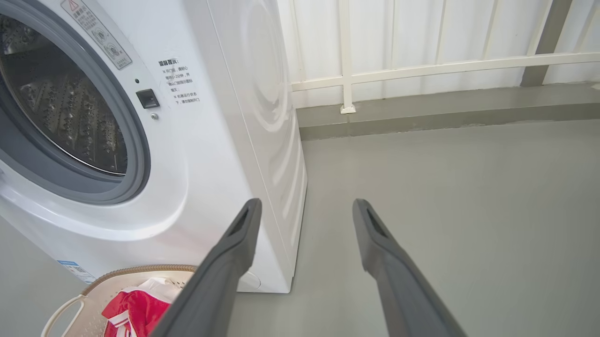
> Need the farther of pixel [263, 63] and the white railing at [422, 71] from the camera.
the white railing at [422, 71]
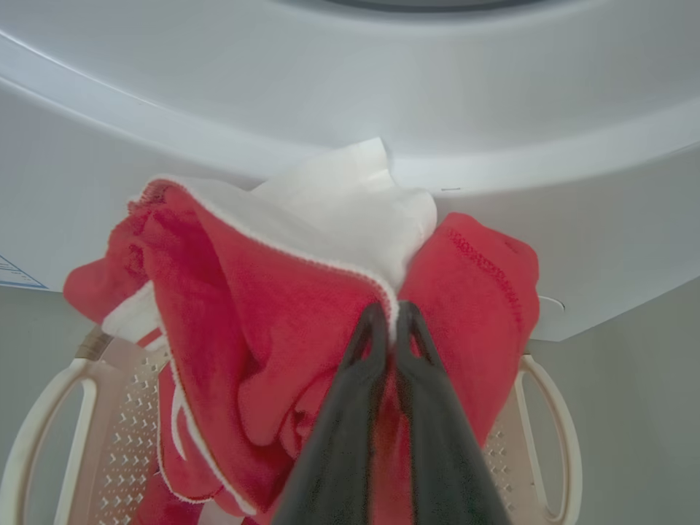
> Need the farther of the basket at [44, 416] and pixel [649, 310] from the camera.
pixel [649, 310]
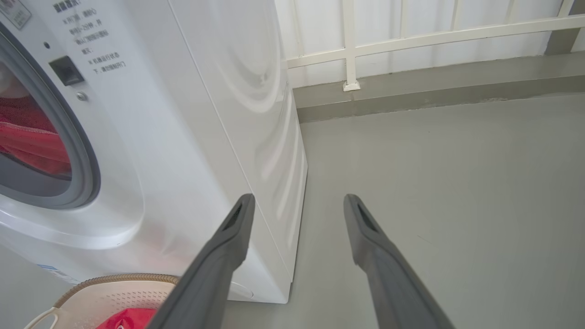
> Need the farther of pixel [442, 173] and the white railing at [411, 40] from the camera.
the white railing at [411, 40]
